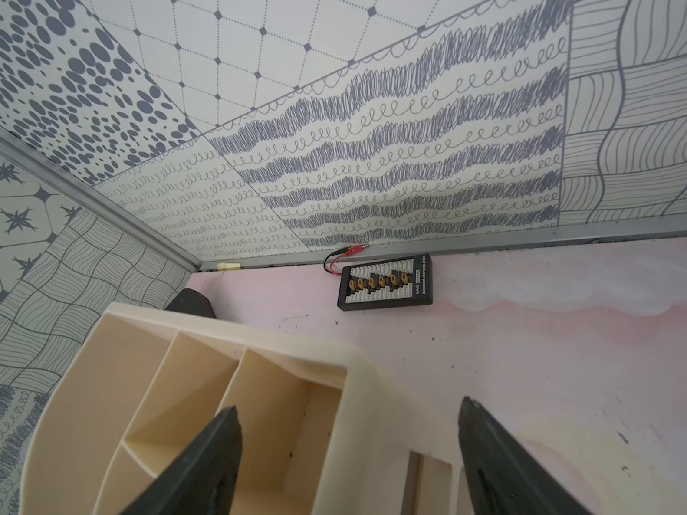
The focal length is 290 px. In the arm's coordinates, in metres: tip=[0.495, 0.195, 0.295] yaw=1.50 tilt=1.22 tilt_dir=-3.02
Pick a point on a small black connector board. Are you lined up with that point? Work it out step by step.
Small black connector board: pixel (392, 283)
Going straight down, the gripper lands at: (348, 421)
Gap right in the image ≈ -0.050 m, ignoring height (the point only appears right of the landing spot because of the viewpoint)
Gap up in the image ≈ 0.223 m
Image right, in the arm's axes = (cos(yaw), sin(yaw)) = (cos(1.50), sin(1.50)) = (0.071, 0.997)
Image up, in the arm's axes = (-sin(yaw), cos(yaw)) = (-0.997, 0.071)
Move = gap right × image right + gap up × image up = -0.050 × (0.071, 0.997) + 0.223 × (-0.997, 0.071) = (-0.226, -0.034) m
Goal = tip + move = (0.495, 0.195) + (-0.226, -0.034) = (0.269, 0.161) m
Length of the move = √((-0.226)² + (-0.034)²) = 0.229 m
Lined up (within 0.02 m)? 0.229 ≥ 0.02, so no
